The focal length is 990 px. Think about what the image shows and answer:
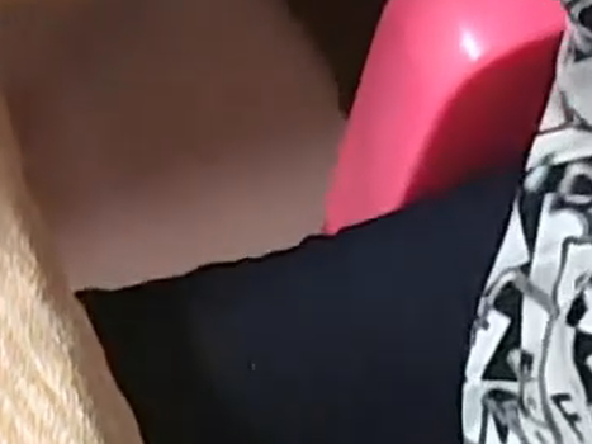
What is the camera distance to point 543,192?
0.363m

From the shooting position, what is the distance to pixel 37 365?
0.312m

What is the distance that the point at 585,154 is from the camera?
13.73 inches

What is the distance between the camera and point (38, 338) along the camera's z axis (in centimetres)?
31.6

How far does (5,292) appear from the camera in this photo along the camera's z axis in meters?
0.323

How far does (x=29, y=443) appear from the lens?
30.1 centimetres
